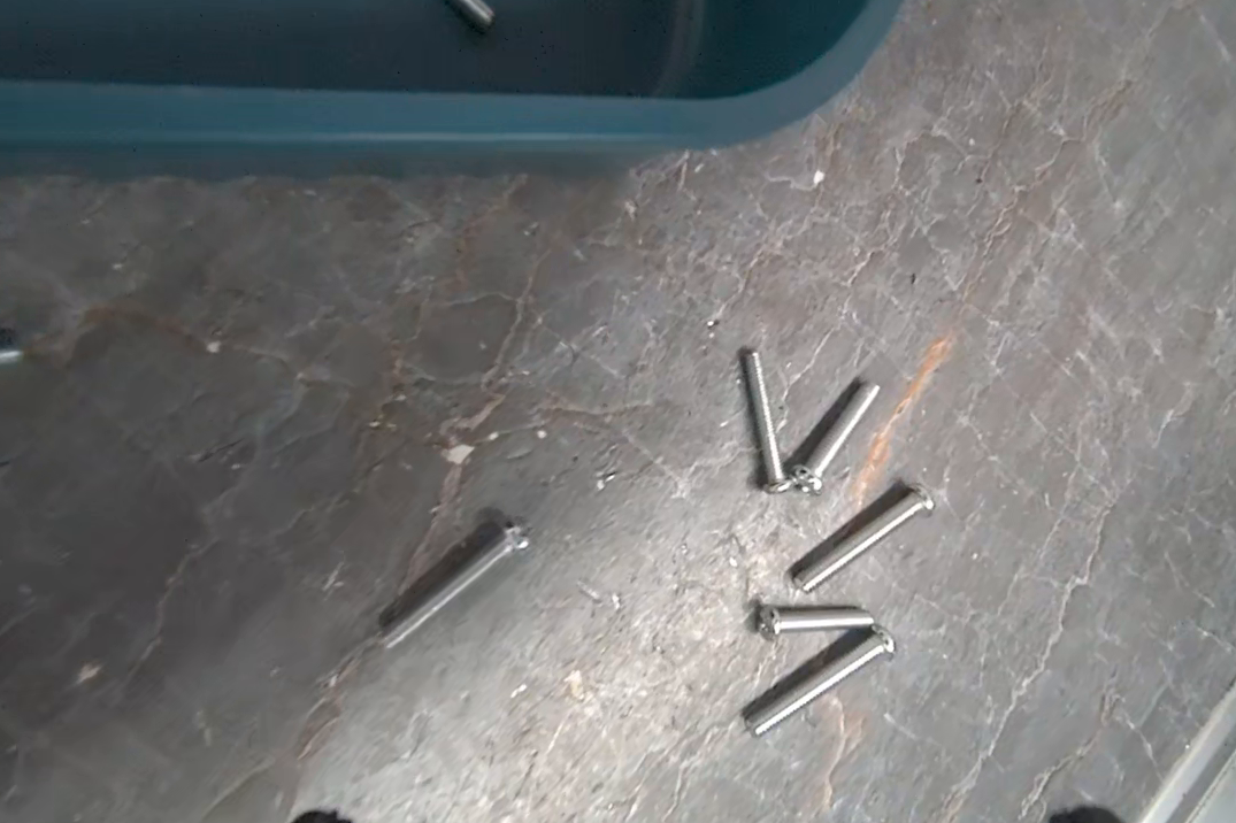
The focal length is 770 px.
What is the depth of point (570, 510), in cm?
16.9
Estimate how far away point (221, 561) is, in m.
0.141
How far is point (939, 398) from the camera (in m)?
0.212
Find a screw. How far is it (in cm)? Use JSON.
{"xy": [913, 505], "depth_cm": 20.0}
